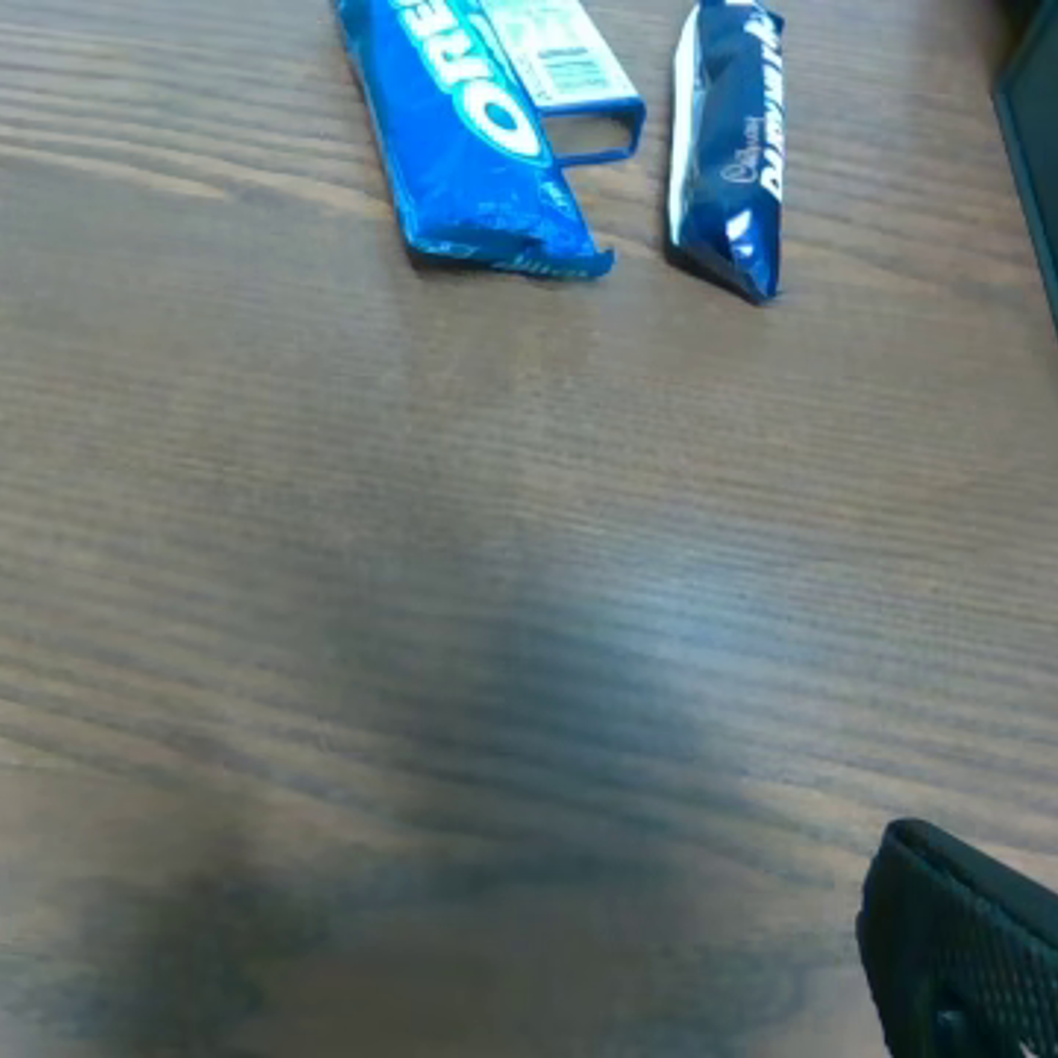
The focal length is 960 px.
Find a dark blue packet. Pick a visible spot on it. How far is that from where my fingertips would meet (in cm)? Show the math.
Where the fingertips would meet: pixel (409, 868), depth ~ 9.5 cm
Dark blue packet: pixel (480, 189), depth ~ 25.3 cm
Ahead = object depth - fingertip depth = 25.3 - 9.5 = 15.8 cm
Right of the fingertips ~ 1.7 cm
Down from the fingertips ~ -12.4 cm
Straight-line distance = sqrt(ahead**2 + right**2 + down**2) = sqrt(15.8**2 + 1.7**2 + (-12.4)**2) = 20.2 cm
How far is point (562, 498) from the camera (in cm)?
23.8
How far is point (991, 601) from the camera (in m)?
0.227
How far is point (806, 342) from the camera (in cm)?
27.1
